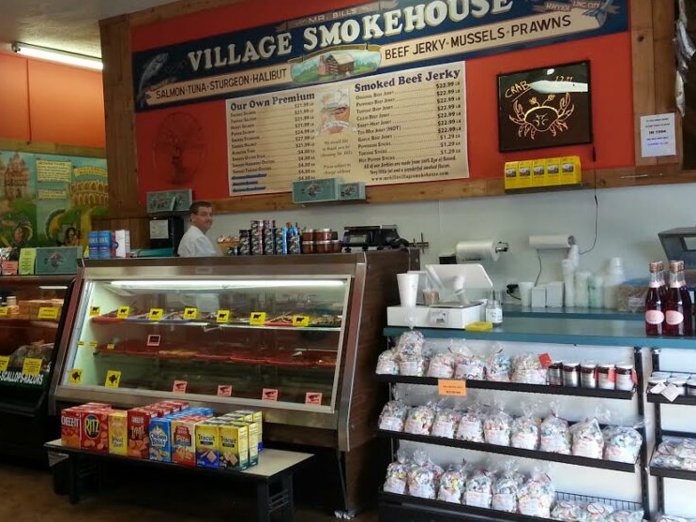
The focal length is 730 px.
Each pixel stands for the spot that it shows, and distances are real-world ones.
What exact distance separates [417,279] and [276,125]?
2.90 m

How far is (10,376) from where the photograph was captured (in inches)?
201

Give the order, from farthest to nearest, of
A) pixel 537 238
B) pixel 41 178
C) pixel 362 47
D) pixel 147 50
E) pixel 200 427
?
pixel 41 178 → pixel 147 50 → pixel 362 47 → pixel 537 238 → pixel 200 427

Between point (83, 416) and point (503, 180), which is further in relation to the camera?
point (503, 180)

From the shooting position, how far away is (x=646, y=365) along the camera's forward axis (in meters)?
3.33

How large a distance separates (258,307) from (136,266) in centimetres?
85

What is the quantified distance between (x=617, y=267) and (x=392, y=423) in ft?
6.19

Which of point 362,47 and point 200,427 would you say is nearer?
point 200,427

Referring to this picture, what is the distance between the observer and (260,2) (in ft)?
20.9

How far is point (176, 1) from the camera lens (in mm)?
6841

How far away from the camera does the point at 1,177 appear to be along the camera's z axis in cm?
810

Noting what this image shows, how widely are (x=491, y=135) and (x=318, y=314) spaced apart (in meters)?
2.03

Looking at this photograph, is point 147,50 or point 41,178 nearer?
point 147,50

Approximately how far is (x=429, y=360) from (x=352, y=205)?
8.01 ft

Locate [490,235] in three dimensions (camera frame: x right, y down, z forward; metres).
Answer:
(1.04, -0.19, 5.33)

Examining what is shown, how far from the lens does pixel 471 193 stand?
210 inches

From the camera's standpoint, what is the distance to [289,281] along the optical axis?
13.5ft

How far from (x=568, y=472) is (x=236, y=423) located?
5.45ft

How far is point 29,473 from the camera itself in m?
4.97

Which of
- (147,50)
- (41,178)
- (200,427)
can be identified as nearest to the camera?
(200,427)

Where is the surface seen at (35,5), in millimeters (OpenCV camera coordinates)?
(-2928, -2399, 6852)

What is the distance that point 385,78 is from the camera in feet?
18.8

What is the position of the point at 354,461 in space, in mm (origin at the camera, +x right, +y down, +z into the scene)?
(34, 1071, 3928)
